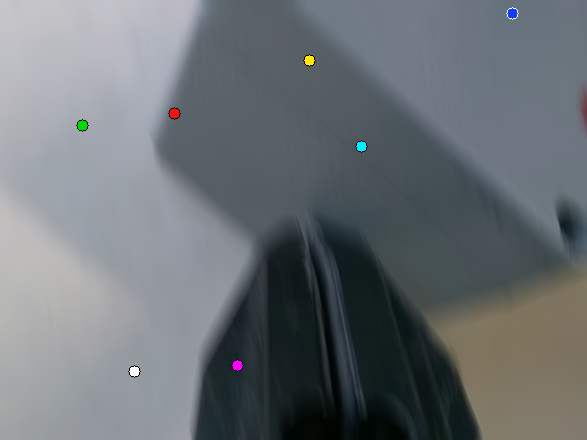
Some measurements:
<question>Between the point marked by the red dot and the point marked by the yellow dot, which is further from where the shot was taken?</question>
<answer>Of the two, the point marked by the yellow dot and the point marked by the red dot, the farther is the point marked by the red dot.</answer>
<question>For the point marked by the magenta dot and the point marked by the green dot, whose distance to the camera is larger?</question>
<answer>Comparing the point marked by the magenta dot with the point marked by the green dot, the object at greater depth is the point marked by the green dot.</answer>
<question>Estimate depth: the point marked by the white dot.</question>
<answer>From the lens, the point marked by the white dot is about 9.8 cm away.</answer>
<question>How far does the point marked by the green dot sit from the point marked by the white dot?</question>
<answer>The point marked by the white dot and the point marked by the green dot sit about 5.4 cm from each other.</answer>
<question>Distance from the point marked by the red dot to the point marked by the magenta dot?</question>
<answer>distance from the point marked by the magenta dot to the point marked by the red dot is roughly 5.1 cm</answer>
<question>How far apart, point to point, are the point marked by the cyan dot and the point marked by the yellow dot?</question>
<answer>A straight line from the point marked by the cyan dot to the point marked by the yellow dot would be 1.5 cm long.</answer>
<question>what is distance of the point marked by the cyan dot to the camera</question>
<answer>The estimated depth of the point marked by the cyan dot from the camera is 8.0 cm.</answer>
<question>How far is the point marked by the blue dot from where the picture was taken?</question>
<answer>The estimated depth of the point marked by the blue dot from the camera is 9.6 cm.</answer>
